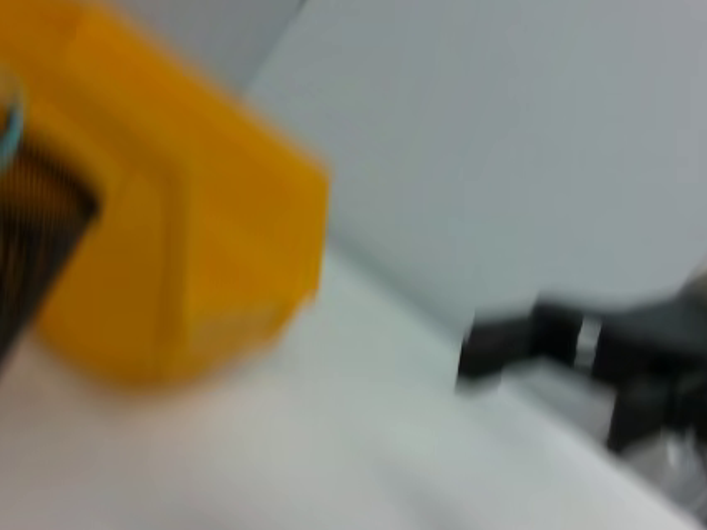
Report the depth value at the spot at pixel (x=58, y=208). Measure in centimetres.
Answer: 35.8 centimetres.
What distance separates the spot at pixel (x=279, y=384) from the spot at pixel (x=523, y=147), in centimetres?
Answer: 36.7 centimetres.
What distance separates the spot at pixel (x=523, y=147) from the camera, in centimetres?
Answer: 84.3 centimetres.
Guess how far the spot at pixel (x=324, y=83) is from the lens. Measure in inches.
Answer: 34.8 inches.
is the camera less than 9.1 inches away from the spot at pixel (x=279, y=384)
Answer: No.
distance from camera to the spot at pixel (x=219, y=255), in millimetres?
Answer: 541 millimetres.
